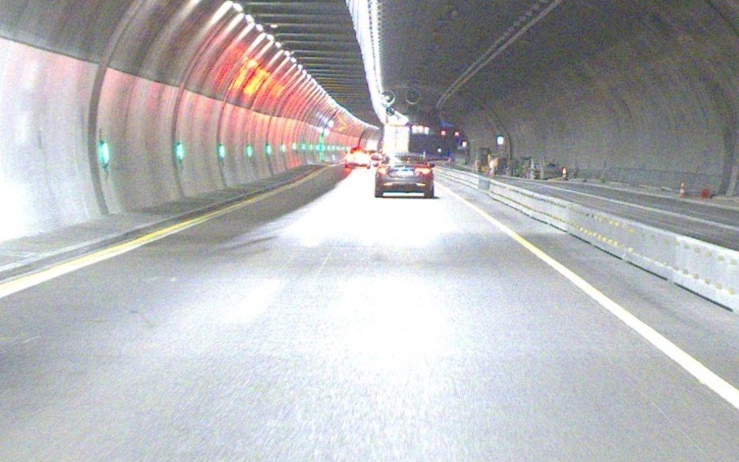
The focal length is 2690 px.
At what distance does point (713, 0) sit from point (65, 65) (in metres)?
34.9

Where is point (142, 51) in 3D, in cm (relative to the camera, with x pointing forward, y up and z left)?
(5573, 368, 470)

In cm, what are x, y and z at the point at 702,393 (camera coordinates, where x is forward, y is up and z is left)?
(1697, -102, -210)

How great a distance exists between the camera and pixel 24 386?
679 inches

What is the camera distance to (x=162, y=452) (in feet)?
44.4

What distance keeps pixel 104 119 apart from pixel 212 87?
78.9 ft

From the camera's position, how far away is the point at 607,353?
20.2 meters

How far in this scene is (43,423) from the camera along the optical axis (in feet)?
48.5

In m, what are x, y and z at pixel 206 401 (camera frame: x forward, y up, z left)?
(15.93, -1.00, 0.96)

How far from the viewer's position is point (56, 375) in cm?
1771

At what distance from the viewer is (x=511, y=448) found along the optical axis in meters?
13.7

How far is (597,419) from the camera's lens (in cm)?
1520

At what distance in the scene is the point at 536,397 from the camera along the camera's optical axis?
16.7 metres

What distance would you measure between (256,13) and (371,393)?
5863 centimetres

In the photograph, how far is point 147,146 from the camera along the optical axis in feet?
198
